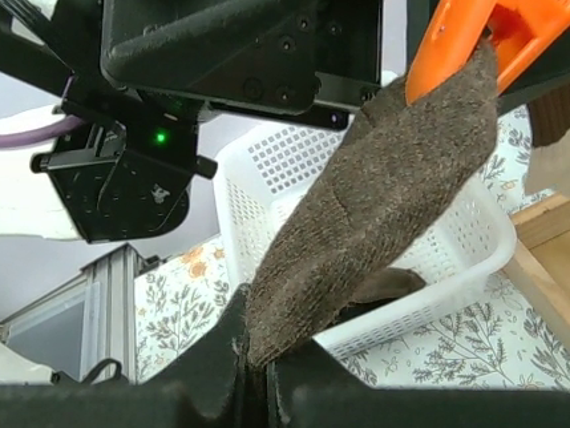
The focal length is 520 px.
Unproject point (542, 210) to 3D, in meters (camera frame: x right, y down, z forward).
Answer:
(0.249, -0.003, 0.511)

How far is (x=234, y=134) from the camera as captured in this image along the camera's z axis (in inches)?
28.28

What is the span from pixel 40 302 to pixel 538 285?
0.738 meters

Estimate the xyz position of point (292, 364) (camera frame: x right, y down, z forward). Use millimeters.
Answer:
(1, 26, 88)

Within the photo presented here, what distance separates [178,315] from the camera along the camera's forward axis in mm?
693

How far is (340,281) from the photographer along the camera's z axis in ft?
0.295

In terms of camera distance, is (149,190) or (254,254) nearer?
(149,190)

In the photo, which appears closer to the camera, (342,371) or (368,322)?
(342,371)

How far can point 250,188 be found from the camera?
717 millimetres

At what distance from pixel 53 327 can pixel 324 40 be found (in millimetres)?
748

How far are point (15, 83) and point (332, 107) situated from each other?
560mm

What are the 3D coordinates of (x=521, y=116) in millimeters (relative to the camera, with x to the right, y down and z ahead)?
(298, -123, 671)

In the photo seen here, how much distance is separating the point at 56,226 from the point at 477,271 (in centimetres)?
32.8

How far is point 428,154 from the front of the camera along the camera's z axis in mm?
92

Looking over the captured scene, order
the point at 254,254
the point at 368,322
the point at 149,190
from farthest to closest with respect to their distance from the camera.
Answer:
the point at 254,254 > the point at 368,322 > the point at 149,190

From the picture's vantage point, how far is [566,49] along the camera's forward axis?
0.116 meters

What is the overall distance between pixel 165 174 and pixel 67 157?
0.052 m

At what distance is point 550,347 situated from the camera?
0.477m

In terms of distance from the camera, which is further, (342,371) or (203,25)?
(203,25)

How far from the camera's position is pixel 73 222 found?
27.4 cm

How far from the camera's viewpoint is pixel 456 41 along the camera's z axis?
10.3cm

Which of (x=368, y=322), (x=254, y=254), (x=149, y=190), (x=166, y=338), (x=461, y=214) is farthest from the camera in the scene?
(x=166, y=338)

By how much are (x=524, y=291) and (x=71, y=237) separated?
420mm
